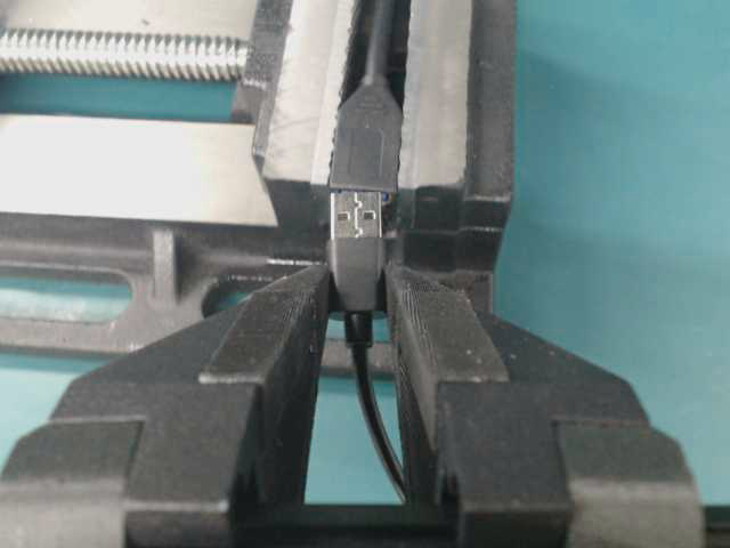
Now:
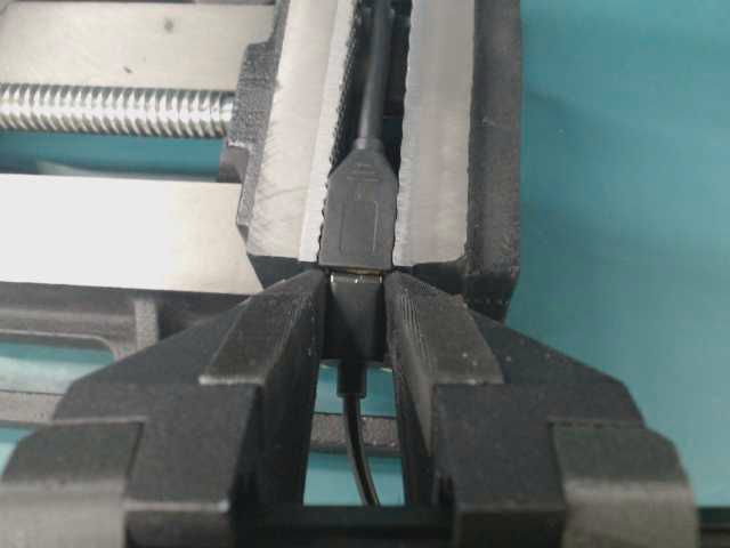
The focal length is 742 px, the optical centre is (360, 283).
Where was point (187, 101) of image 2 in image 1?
[204, 46]
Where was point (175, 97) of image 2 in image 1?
[192, 43]
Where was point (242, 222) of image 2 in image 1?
[257, 151]
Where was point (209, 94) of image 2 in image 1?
[225, 40]
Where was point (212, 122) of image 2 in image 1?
[228, 66]
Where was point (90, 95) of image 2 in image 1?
[112, 40]
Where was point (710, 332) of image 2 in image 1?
[688, 268]
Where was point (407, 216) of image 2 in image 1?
[411, 144]
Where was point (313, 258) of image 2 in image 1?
[324, 181]
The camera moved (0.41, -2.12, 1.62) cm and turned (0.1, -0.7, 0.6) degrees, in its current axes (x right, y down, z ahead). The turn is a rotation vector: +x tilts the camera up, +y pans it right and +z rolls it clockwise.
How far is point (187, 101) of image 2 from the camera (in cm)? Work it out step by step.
In image 1: (204, 46)
Lens distortion: small
Without the rotation = (204, 46) rotated by (-0.1, 0.7, -0.6) degrees = (211, 50)
Disparity in y = 50 − 101 = -51 px
Pixels from centre = 50 − 283 = -233 px
Depth = (focal length × move down − pixels from centre × move ahead) / disparity = (742 × (-2.12) − (-233) × 1.62) / (-51) = (-1573.04 − (-377.46)) / (-51) = -1195.58 / (-51) = 23.4 cm
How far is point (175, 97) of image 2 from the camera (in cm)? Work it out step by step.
In image 1: (192, 43)
Lens distortion: small
Without the rotation = (192, 43) rotated by (-0.1, 0.7, -0.6) degrees = (199, 47)
Disparity in y = 47 − 97 = -50 px
Pixels from centre = 47 − 283 = -236 px
Depth = (focal length × move down − pixels from centre × move ahead) / disparity = (742 × (-2.12) − (-236) × 1.62) / (-50) = (-1573.04 − (-382.32)) / (-50) = -1190.72 / (-50) = 23.8 cm
